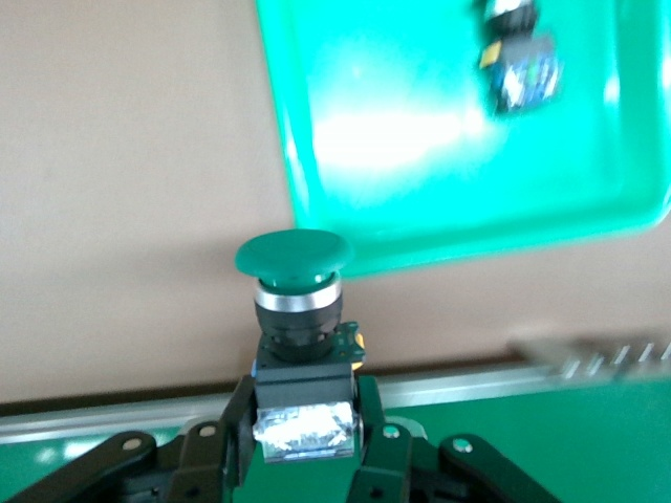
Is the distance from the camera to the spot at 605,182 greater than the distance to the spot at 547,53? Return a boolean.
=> true
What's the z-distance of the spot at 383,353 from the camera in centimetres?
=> 30 cm
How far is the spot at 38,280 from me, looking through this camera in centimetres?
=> 29 cm
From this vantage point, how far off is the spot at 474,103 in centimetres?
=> 28 cm
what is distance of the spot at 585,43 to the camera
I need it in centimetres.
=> 27 cm
